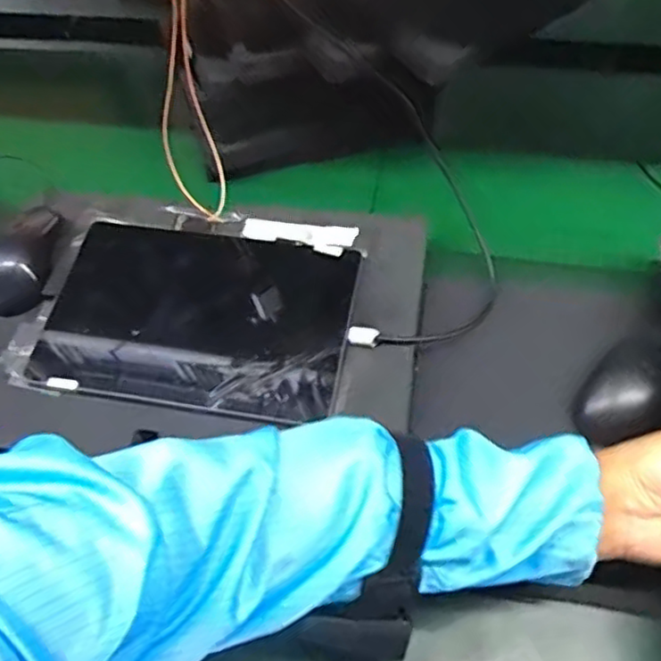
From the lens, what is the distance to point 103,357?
54.7 cm

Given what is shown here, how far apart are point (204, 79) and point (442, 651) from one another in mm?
500

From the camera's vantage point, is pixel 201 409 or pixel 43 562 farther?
pixel 201 409

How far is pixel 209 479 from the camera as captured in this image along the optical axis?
13.75 inches

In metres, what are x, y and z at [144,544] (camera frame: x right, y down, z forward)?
(-0.083, 0.095, 0.305)

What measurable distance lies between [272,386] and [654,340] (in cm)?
31.5

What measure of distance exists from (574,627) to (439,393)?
0.758 ft

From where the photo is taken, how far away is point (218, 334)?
55.4cm

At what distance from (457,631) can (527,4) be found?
1.814 ft

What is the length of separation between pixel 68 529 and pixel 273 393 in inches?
9.60

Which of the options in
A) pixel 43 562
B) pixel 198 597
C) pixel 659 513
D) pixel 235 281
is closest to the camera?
pixel 43 562

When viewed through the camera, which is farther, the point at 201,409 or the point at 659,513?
the point at 201,409

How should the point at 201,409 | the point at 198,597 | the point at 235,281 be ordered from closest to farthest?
the point at 198,597, the point at 201,409, the point at 235,281

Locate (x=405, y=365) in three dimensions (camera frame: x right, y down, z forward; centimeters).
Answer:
(5.8, 2.7, 53.8)

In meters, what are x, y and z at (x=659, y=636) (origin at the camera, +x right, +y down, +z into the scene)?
(0.213, 0.198, 0.455)

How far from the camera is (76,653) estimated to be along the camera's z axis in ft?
0.920

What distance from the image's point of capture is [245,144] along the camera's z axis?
2.160ft

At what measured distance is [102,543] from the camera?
0.295 meters

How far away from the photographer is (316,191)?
2.235ft

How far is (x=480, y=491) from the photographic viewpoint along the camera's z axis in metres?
0.388

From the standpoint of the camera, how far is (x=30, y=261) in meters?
0.587

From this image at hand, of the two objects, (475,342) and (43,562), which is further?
(475,342)

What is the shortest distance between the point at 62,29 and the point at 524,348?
66.1cm
